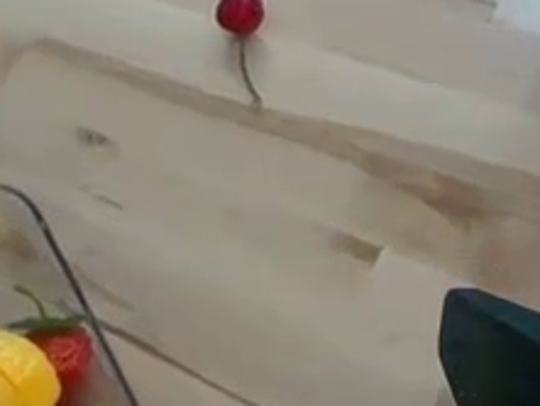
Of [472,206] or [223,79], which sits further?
[223,79]

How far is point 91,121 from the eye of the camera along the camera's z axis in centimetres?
40.9

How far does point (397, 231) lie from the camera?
366 mm

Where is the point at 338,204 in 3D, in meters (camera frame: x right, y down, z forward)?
(0.029, 0.000, 0.375)

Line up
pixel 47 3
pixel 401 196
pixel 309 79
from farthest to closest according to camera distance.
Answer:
pixel 47 3 > pixel 309 79 > pixel 401 196

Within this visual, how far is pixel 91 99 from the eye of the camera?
0.42 meters

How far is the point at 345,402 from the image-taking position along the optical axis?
1.093ft

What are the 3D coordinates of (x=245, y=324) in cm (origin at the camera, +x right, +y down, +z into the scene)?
(-1.2, 5.2, 35.2)

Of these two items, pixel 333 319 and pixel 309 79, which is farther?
pixel 309 79

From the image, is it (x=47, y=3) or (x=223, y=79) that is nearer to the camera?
(x=223, y=79)

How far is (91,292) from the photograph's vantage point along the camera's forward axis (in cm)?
36.4

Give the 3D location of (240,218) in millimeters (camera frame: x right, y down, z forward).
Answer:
(-15, 7, 376)

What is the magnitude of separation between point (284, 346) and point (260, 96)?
0.13 meters

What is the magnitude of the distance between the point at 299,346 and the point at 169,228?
3.23 inches

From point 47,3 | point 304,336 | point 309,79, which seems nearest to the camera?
point 304,336

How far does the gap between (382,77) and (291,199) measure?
0.08 meters

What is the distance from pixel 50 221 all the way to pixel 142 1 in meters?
0.14

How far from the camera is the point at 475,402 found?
0.11 metres

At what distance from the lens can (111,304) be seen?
361mm

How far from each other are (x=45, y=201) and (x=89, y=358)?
3.65 inches

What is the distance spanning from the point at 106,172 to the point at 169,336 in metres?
0.09

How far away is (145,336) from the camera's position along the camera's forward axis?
35.2 centimetres

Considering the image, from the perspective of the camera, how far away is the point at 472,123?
0.39 metres
